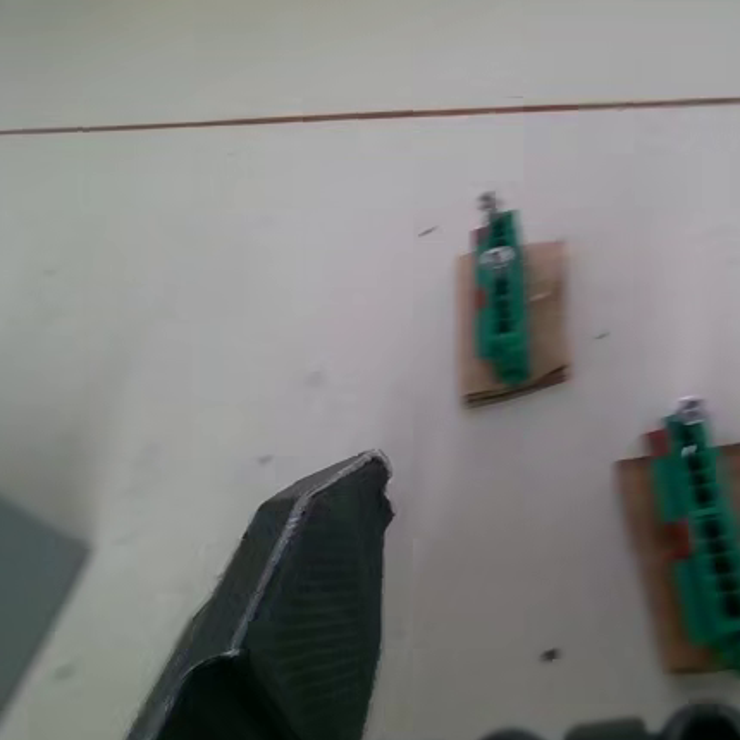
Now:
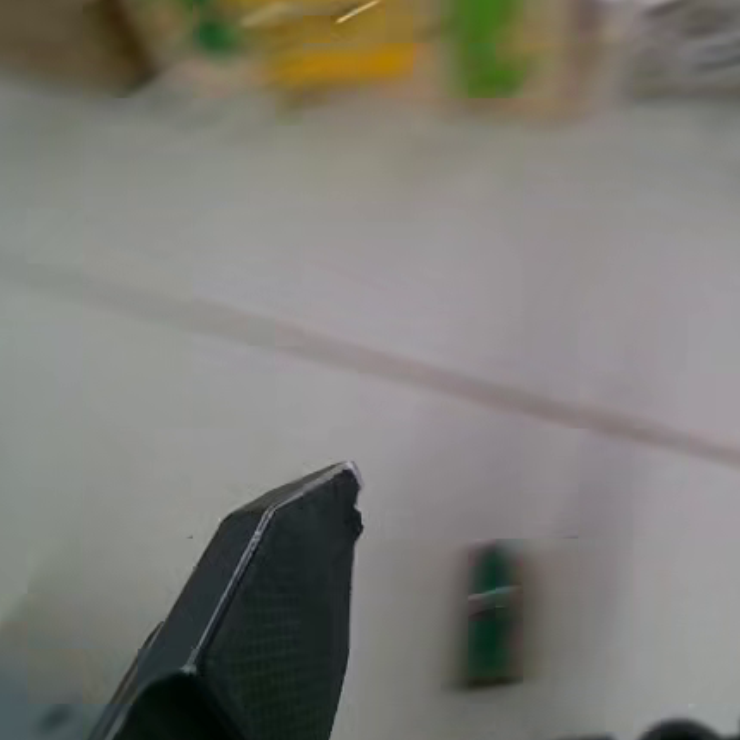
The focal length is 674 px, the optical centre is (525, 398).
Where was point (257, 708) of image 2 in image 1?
on the gripper
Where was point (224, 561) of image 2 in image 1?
on the gripper
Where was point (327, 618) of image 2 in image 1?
on the gripper
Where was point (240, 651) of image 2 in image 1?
on the gripper
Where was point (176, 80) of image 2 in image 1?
out of view
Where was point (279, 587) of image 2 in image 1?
on the gripper
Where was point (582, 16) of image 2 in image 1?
out of view
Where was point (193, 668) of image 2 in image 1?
on the gripper
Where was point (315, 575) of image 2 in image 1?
on the gripper
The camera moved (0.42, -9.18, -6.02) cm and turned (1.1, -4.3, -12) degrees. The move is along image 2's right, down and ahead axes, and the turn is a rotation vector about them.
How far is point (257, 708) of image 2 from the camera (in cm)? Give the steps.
Same point in image 1: it moves with the camera, so can't triangulate
Depth by eye ≈ 6.6 cm
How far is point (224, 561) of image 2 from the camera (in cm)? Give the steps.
Same point in image 1: it moves with the camera, so can't triangulate
Depth by eye ≈ 7.1 cm
